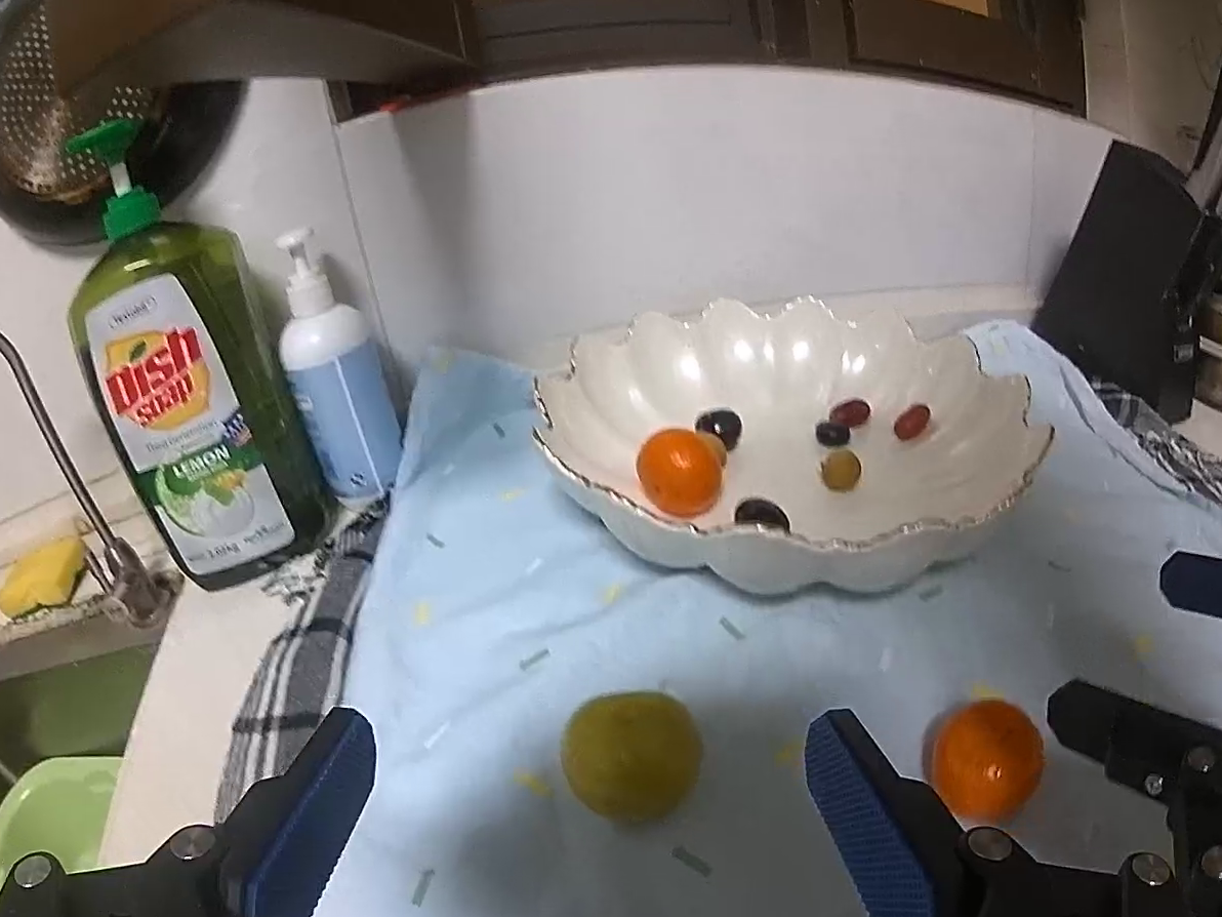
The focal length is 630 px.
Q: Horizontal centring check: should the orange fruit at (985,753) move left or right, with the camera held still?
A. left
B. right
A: A
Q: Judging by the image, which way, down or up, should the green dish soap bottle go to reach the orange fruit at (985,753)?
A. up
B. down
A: B
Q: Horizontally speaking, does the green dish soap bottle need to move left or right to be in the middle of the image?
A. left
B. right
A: B
